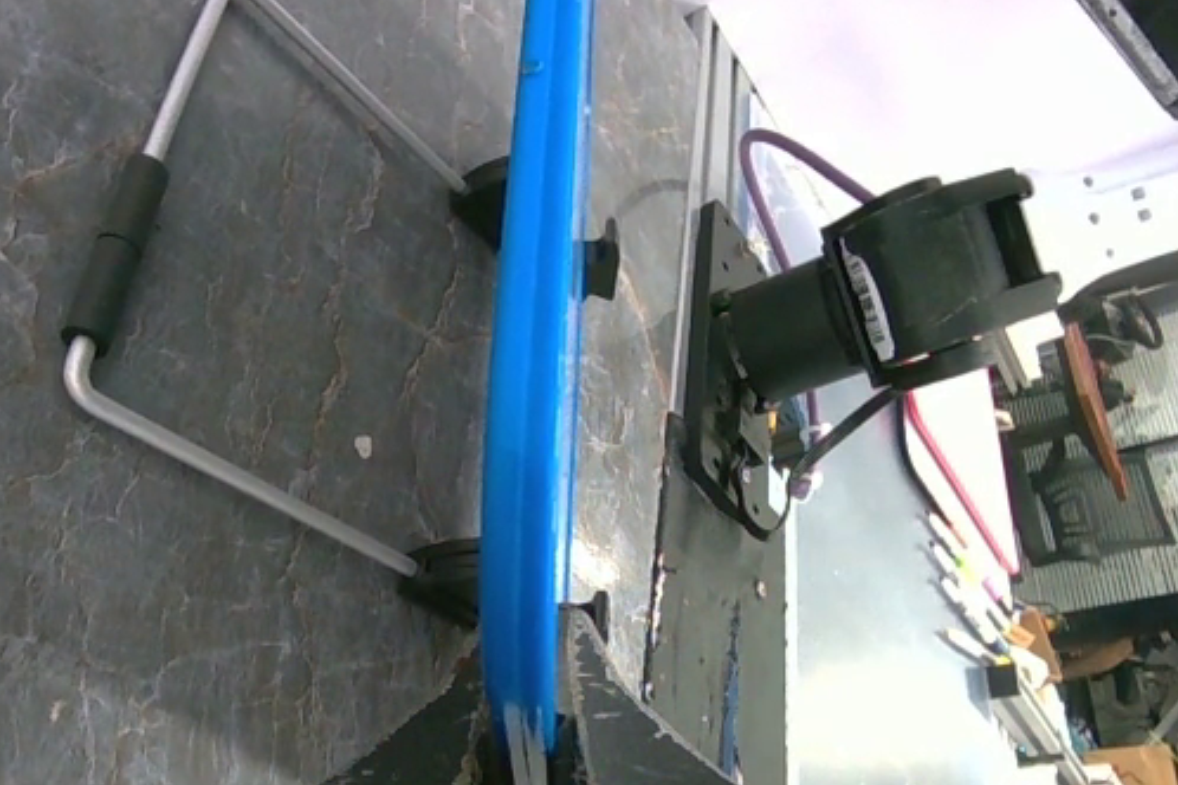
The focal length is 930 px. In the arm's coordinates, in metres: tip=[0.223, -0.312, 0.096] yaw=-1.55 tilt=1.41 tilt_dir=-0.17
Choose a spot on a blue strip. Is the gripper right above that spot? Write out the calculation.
Blue strip: pixel (547, 95)
Spot straight below the gripper: (210, 724)
Gap right in the picture ≈ -0.059 m (measured parallel to the ground, though from here the point appears right of the landing spot)
Gap up in the picture ≈ 0.025 m
Picture right, in the arm's axes = (cos(yaw), sin(yaw)) = (cos(-1.55), sin(-1.55)) = (0.021, -1.000)
Picture up, in the arm's axes = (-sin(yaw), cos(yaw)) = (1.000, 0.021)
Move = gap right × picture right + gap up × picture up = -0.059 × (0.021, -1.000) + 0.025 × (1.000, 0.021) = (0.024, 0.060) m
New position = tip + move = (0.223, -0.312) + (0.024, 0.060) = (0.247, -0.252) m
Distance to move = √(0.024² + 0.060²) = 0.065 m
Lined up (within 0.02 m)? 0.065 ≥ 0.02, so no
